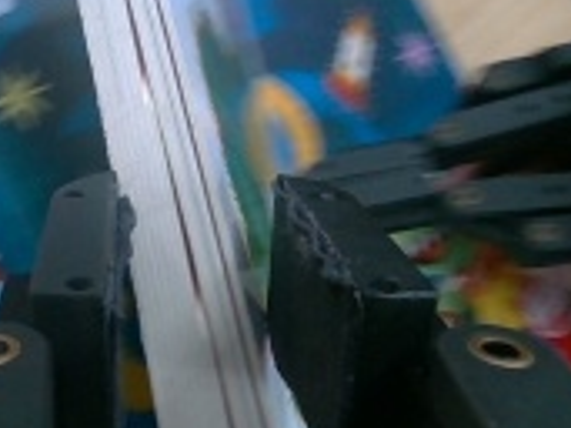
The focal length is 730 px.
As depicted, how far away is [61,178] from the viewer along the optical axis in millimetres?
187

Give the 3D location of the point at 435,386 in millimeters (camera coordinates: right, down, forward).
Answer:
(15, 17, 78)

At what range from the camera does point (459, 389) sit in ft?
0.237

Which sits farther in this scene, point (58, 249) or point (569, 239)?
point (569, 239)

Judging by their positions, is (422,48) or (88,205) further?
(422,48)

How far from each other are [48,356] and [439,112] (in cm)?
25.8

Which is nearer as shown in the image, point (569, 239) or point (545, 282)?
point (569, 239)

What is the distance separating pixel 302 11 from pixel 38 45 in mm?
109

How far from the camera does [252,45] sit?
248 mm

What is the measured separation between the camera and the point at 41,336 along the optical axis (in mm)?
71

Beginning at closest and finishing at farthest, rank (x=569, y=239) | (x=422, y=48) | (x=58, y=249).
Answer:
(x=58, y=249) → (x=569, y=239) → (x=422, y=48)

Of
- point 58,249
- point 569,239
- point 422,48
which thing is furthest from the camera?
point 422,48

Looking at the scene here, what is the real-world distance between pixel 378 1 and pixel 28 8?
15.4 cm

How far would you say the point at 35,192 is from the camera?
18.0cm

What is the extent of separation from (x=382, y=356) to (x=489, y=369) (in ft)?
0.036

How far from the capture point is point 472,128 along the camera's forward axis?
230 mm

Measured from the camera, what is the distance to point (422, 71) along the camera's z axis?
30.7 centimetres

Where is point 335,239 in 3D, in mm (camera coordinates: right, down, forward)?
(6, 3, 91)

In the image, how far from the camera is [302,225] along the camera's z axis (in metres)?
0.098

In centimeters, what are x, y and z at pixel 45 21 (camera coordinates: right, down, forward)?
(-6.7, -5.4, 19.5)

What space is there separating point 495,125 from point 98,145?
116 mm

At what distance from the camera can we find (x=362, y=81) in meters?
0.281

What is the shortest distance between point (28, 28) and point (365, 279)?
0.147 metres
